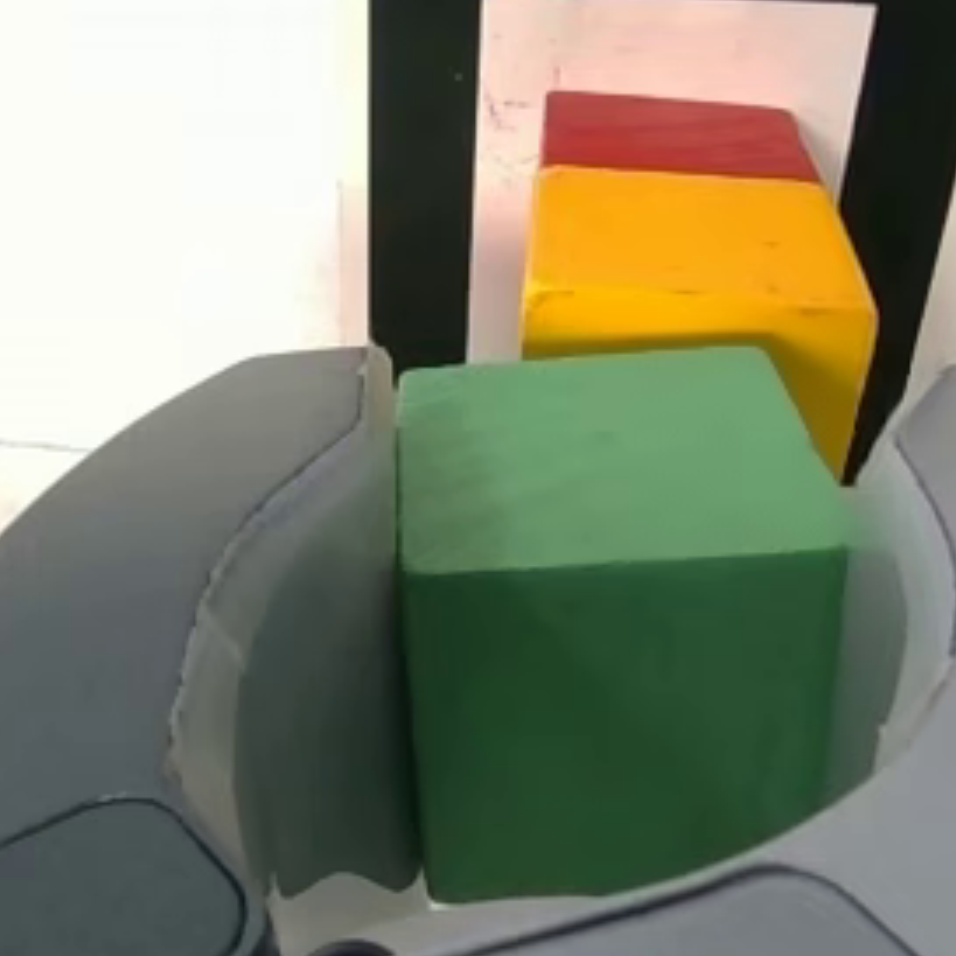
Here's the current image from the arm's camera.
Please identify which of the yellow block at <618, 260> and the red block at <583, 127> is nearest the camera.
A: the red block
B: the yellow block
B
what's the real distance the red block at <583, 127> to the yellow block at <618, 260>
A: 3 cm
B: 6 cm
B
